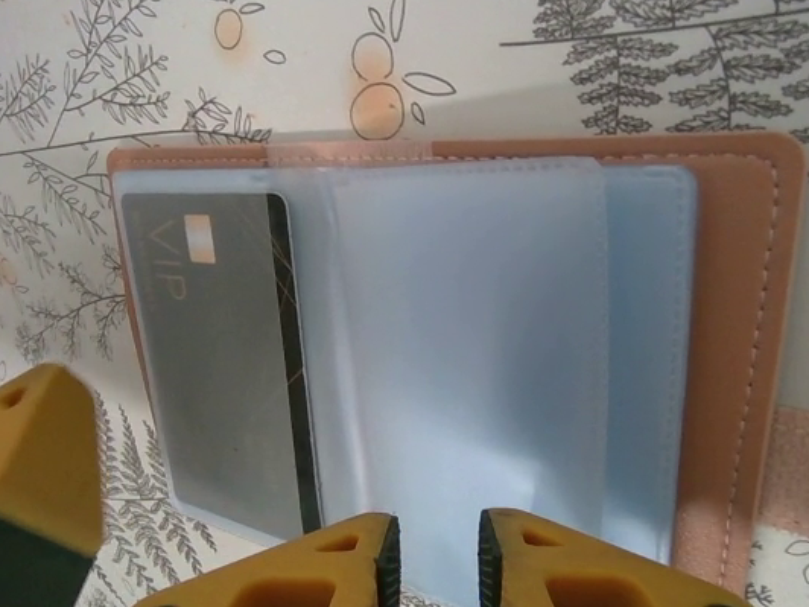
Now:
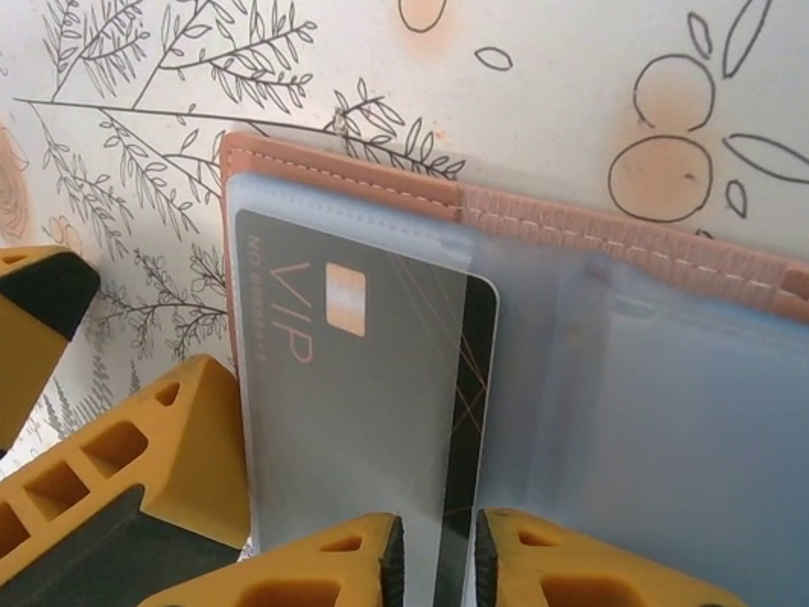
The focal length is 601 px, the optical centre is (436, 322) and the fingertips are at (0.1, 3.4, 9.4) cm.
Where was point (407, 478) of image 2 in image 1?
[259, 364]
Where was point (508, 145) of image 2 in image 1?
[293, 112]
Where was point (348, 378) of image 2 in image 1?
[216, 302]
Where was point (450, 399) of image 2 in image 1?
[274, 288]
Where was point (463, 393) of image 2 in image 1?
[280, 280]
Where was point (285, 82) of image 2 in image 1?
[152, 101]
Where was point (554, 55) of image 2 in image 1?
[307, 47]
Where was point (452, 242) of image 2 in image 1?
[257, 177]
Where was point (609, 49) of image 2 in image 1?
[334, 37]
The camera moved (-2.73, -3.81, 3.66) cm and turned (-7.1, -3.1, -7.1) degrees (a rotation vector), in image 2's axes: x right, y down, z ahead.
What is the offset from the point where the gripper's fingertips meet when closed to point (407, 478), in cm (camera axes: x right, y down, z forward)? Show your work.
Match in image 1: (259, 364)
Lens distortion: small
Without the rotation = (259, 364) rotated by (7.1, 3.1, 7.1) degrees = (294, 270)
Parallax in y = 270 - 478 = -208 px
Pixels from centre = 270 - 322 = -52 px
Depth = (focal length × move down - pixels from centre × move ahead) / parallax = (601 × (-3.81) - (-52) × 3.66) / (-208) = (-2289.81 - (-190.32)) / (-208) = -2099.49 / (-208) = 10.1 cm
Right of the camera = (x - centre x) × depth / focal length = (407 - 436) × 10.1 / 601 = -0.5 cm
Down from the camera = (y - centre y) × depth / focal length = (478 - 322) × 10.1 / 601 = 2.6 cm
From the fingertips = (right, down, depth) - fingertips = (-0.5, 2.6, 10.1) - (0.1, 3.4, 9.4) = (-0.6, -0.8, 0.7) cm
Is that point where the fingertips would close? maybe
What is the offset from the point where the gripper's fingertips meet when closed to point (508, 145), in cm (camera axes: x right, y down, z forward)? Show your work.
Match in image 1: (293, 112)
Lens distortion: small
Without the rotation = (293, 112) rotated by (7.1, 3.1, 7.1) degrees = (353, 12)
Parallax in x = 353 - 508 = -155 px
Pixels from centre = 353 - 436 = -83 px
Depth = (focal length × move right - pixels from centre × move ahead) / parallax = (601 × (-2.73) - (-83) × 3.66) / (-155) = (-1640.73 - (-303.78)) / (-155) = -1336.95 / (-155) = 8.6 cm
Right of the camera = (x - centre x) × depth / focal length = (508 - 436) × 8.6 / 601 = 1.0 cm
Down from the camera = (y - centre y) × depth / focal length = (145 - 322) × 8.6 / 601 = -2.5 cm
From the fingertips = (right, down, depth) - fingertips = (1.0, -2.5, 8.6) - (0.1, 3.4, 9.4) = (0.9, -5.9, -0.8) cm
Is that point where the fingertips would close? no
